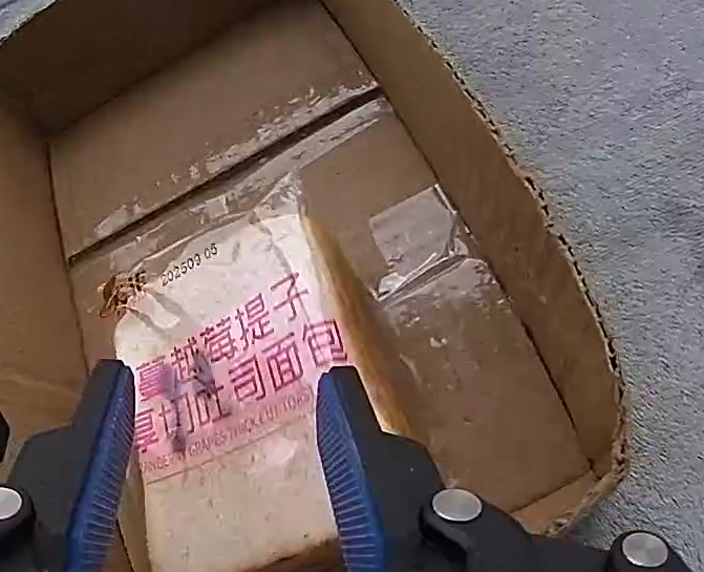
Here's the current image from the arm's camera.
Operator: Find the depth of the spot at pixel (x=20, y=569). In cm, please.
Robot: 6.6 centimeters
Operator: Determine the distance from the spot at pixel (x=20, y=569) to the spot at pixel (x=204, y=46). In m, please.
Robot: 0.264 meters
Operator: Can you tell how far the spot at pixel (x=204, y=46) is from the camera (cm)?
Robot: 28.3 centimeters
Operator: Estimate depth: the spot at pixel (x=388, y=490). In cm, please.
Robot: 8.8 centimeters
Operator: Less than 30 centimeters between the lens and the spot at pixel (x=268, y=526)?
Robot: Yes
